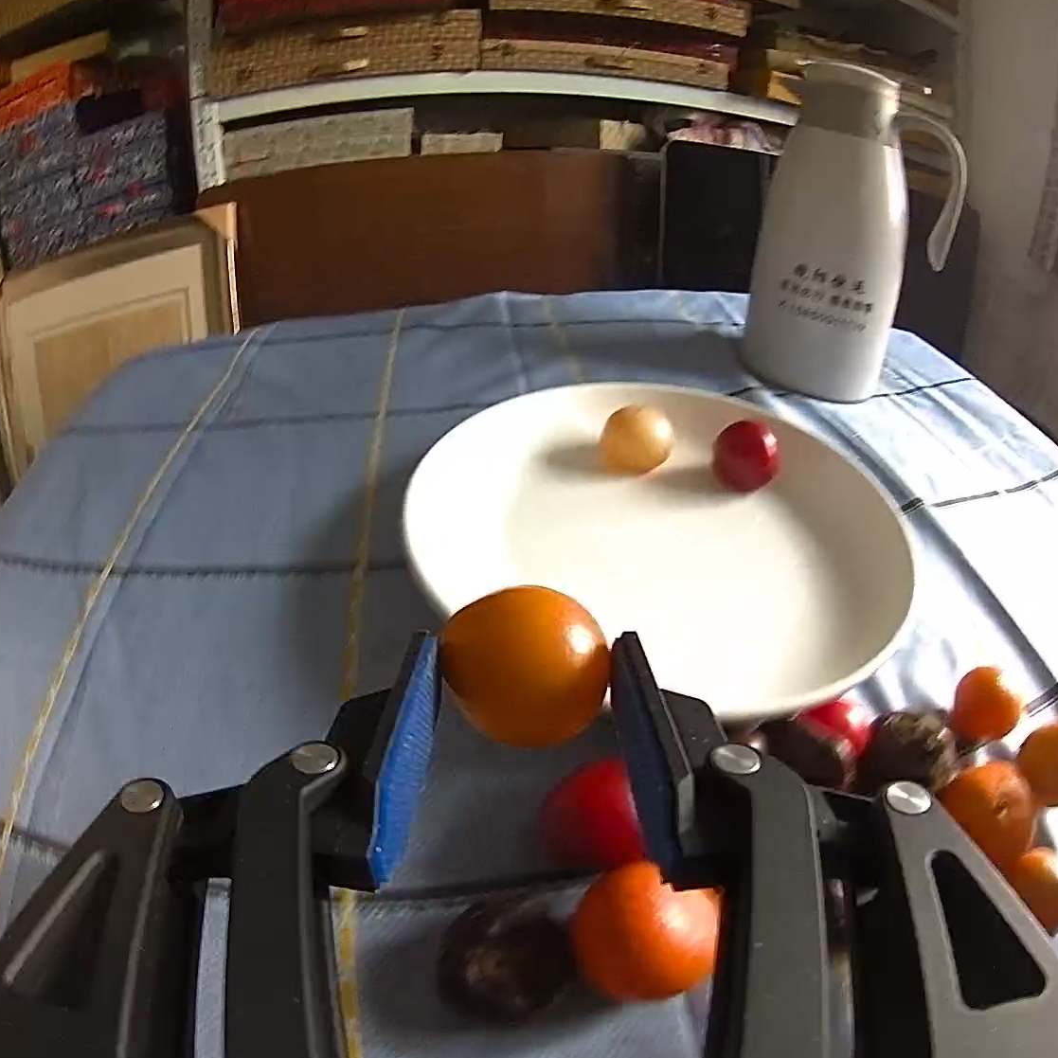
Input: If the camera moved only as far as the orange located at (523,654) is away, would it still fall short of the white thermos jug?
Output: yes
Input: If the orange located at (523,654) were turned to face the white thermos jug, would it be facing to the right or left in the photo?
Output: right
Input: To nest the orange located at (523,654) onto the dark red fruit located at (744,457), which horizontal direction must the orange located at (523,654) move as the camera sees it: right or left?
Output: right
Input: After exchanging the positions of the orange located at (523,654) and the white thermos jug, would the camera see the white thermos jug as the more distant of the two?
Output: no
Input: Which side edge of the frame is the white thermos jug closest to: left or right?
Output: right
